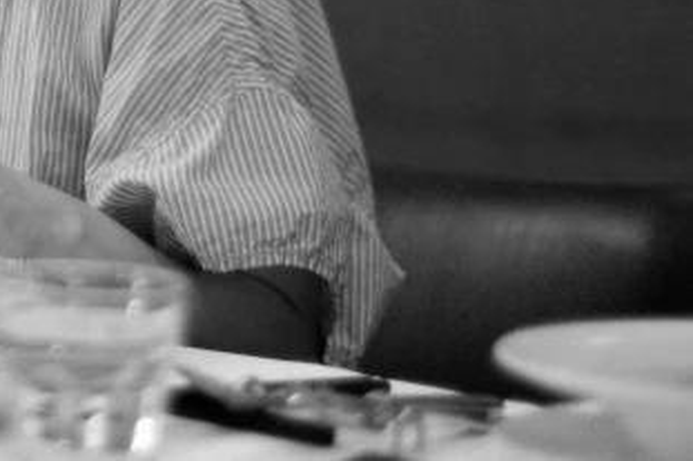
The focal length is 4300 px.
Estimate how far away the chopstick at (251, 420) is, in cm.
207.2
